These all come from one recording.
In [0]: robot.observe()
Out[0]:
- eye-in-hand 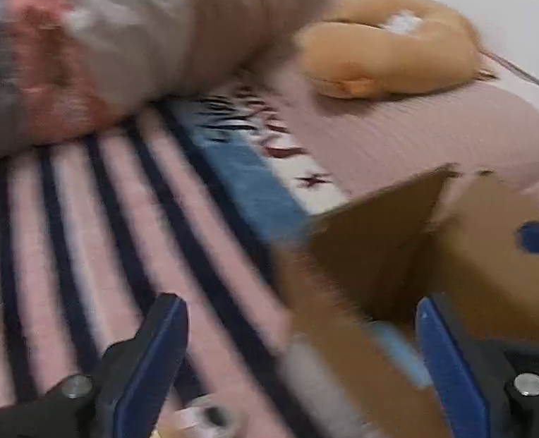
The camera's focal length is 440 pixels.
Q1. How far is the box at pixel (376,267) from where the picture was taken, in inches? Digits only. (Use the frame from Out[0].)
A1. 12.6

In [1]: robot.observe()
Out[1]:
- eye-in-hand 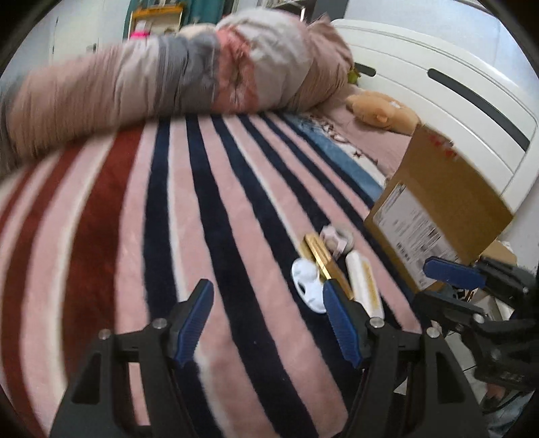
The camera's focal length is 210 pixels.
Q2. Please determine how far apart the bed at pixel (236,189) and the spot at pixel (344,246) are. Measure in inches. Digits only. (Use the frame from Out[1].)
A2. 6.5

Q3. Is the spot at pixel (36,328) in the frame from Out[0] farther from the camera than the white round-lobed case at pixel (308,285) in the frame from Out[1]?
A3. Yes.

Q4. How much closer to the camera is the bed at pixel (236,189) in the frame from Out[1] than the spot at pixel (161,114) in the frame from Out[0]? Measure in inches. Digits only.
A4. 14.6

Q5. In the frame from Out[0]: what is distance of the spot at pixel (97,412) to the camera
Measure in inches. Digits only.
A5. 3.1

